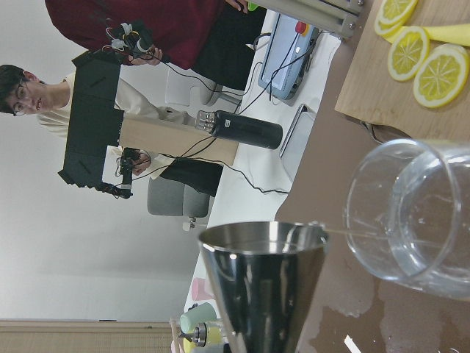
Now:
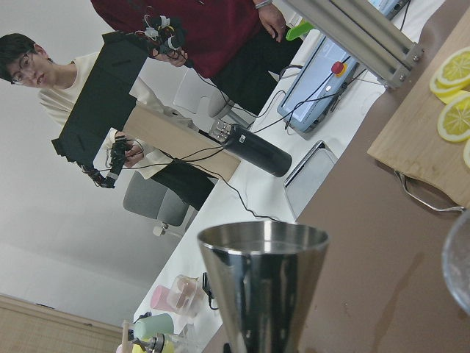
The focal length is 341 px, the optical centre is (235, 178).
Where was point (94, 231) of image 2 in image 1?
[129, 241]
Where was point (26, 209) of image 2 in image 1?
[63, 238]
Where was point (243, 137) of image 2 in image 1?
[228, 121]
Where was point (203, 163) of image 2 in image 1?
[203, 154]
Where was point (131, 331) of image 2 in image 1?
[179, 326]
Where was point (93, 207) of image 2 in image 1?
[122, 220]
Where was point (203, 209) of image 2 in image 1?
[218, 196]
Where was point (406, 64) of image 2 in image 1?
[352, 11]
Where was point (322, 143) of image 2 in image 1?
[304, 106]
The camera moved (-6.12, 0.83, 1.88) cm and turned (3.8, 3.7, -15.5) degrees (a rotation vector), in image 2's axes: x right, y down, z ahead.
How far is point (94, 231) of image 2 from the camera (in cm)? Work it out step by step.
Match in image 1: (129, 241)
Lens distortion: small
With the camera's turn undone = (129, 241) rotated by (-3.8, -3.7, 15.5) degrees = (86, 231)
Disparity in x = 86 − 94 = -8 px, too small to triangulate
Depth ≈ 250.8 cm
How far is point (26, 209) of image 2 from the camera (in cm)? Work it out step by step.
Match in image 1: (63, 238)
Lens distortion: small
With the camera's turn undone = (63, 238) rotated by (-3.8, -3.7, 15.5) degrees = (19, 210)
Disparity in x = 19 − 26 = -7 px, too small to triangulate
Depth ≈ 233.2 cm
